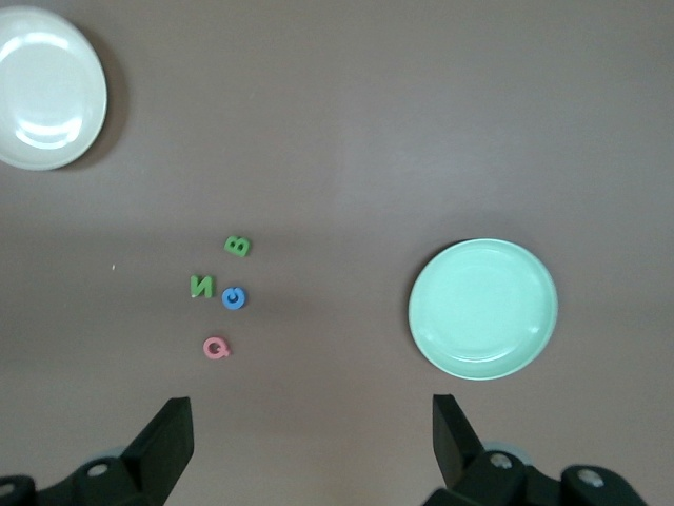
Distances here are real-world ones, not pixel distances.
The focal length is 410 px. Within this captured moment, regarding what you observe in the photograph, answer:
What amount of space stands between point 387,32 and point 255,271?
0.365 m

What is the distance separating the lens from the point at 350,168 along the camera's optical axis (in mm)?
553

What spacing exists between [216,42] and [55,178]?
11.62 inches

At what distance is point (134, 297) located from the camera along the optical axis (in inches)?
23.13

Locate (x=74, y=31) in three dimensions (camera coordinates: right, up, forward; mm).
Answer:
(-340, 286, 517)

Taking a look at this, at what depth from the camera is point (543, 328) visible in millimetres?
559

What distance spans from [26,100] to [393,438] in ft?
2.288

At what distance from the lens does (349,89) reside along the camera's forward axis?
53.8cm

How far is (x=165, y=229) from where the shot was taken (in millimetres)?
572

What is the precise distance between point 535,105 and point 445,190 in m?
0.158

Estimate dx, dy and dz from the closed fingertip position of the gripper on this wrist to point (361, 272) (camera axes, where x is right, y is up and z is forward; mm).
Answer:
(42, 35, 409)

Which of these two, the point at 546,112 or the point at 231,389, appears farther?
the point at 231,389

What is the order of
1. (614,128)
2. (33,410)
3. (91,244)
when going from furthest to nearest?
(33,410) → (91,244) → (614,128)

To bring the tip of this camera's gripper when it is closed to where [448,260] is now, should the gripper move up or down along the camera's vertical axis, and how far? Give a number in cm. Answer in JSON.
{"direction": "up", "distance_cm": 5.1}

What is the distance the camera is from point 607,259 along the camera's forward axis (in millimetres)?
558

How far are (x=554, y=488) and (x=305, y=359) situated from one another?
20.19 inches

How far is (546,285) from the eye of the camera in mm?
550

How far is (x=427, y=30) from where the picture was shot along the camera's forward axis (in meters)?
0.524

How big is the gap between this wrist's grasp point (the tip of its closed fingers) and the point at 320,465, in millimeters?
521

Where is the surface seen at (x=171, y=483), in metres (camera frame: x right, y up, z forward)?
(-0.053, -0.072, 0.126)

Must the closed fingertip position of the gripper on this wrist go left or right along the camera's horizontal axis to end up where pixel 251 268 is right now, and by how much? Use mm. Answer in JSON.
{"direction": "left", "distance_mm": 114}

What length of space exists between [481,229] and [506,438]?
31.3 centimetres

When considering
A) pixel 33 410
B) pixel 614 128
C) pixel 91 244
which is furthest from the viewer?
pixel 33 410

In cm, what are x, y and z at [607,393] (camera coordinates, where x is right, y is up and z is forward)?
(38.7, -20.1, 58.4)

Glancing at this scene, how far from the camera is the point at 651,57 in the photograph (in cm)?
52.0

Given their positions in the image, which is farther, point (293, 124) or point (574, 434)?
point (574, 434)
